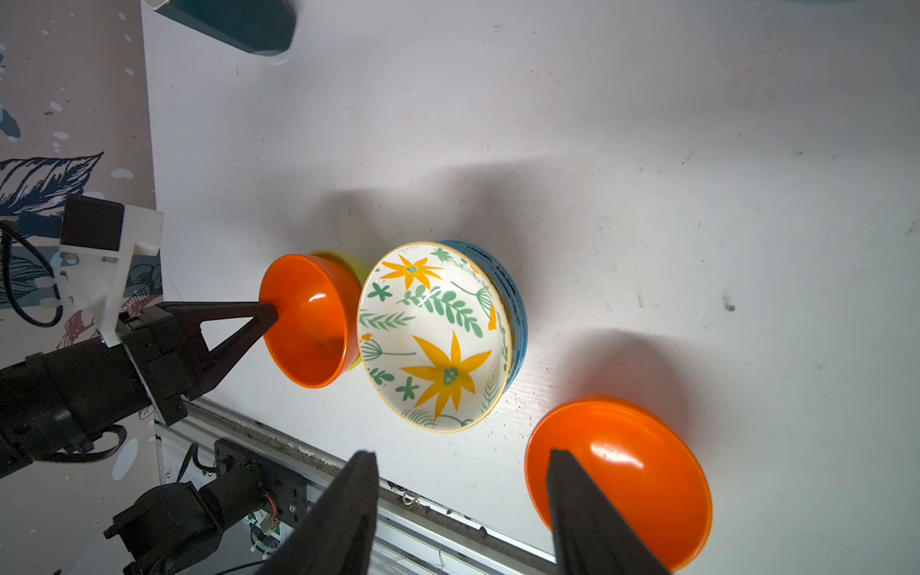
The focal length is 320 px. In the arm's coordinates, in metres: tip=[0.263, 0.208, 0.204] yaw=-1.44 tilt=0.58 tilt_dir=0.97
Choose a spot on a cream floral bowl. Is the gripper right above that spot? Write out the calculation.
Cream floral bowl: at (432, 320)
Where the gripper would land: (563, 331)
Gap right in the picture ~ -0.098 m
Gap up in the picture ~ 0.008 m
Picture right, in the arm's axes = (cos(yaw), sin(yaw)) = (cos(-1.44), sin(-1.44)) = (0.130, -0.991)
Picture up, in the arm's axes = (-sin(yaw), cos(yaw)) = (0.991, 0.130)
Move = gap right * picture right + gap up * picture up = -0.098 * (0.130, -0.991) + 0.008 * (0.991, 0.130) = (-0.005, 0.098) m
Goal = tip + move = (0.263, 0.208) + (-0.005, 0.098) = (0.258, 0.306) m
Length of the move = sqrt((-0.005)**2 + 0.098**2) = 0.098 m
Lined up (within 0.02 m)? 0.098 >= 0.02, so no
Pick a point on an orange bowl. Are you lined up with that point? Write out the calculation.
Orange bowl: at (634, 456)
Where the gripper would land: (563, 331)
Gap right in the picture ~ 0.055 m
Gap up in the picture ~ -0.078 m
Picture right, in the arm's axes = (cos(yaw), sin(yaw)) = (cos(-1.44), sin(-1.44)) = (0.130, -0.991)
Picture up, in the arm's axes = (-sin(yaw), cos(yaw)) = (0.991, 0.130)
Move = gap right * picture right + gap up * picture up = 0.055 * (0.130, -0.991) + (-0.078) * (0.991, 0.130) = (-0.070, -0.065) m
Goal = tip + move = (0.263, 0.208) + (-0.070, -0.065) = (0.193, 0.143) m
Length of the move = sqrt((-0.070)**2 + (-0.065)**2) = 0.096 m
Lined up (within 0.02 m)? 0.096 >= 0.02, so no
